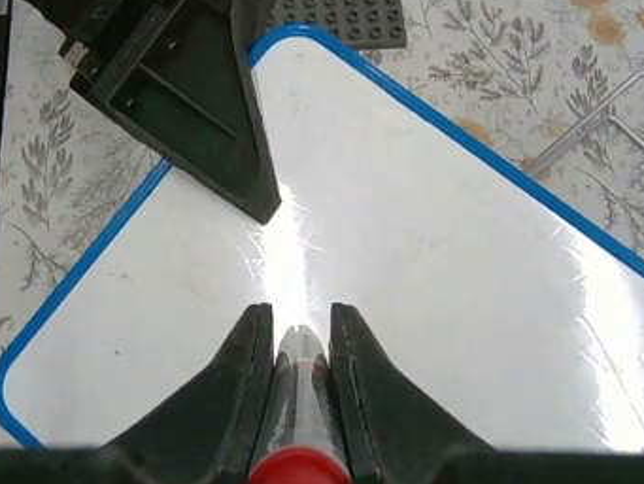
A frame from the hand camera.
Find the distance between pixel <376, 12> and pixel <21, 267>.
[A] 17.2 cm [B] 60.7 cm [C] 9.1 cm [D] 32.3 cm
-> [D] 32.3 cm
I need to know which of pixel <259, 447> and pixel <233, 271> is farther from the camera.
[A] pixel <233, 271> [B] pixel <259, 447>
-> [A] pixel <233, 271>
Of pixel <480, 93> and pixel <340, 86>, which one is farther from the camera?
[A] pixel <340, 86> [B] pixel <480, 93>
-> [B] pixel <480, 93>
What's the camera depth reading for pixel <376, 12>?
[A] 57.4 cm [B] 110.3 cm
-> [A] 57.4 cm
What's the depth to pixel <597, 299>?
[A] 57.8 cm [B] 28.7 cm
-> [B] 28.7 cm
